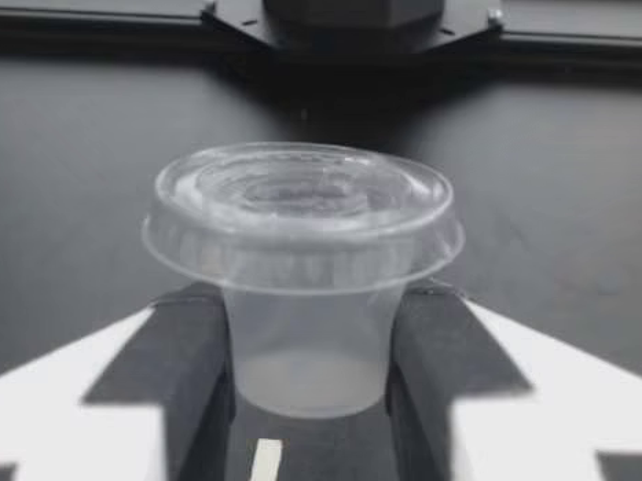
larger camera distance point 50,253 or point 620,28 - point 620,28
point 50,253 to point 558,149 straight line - 251 mm
point 36,52 z-depth - 549 mm
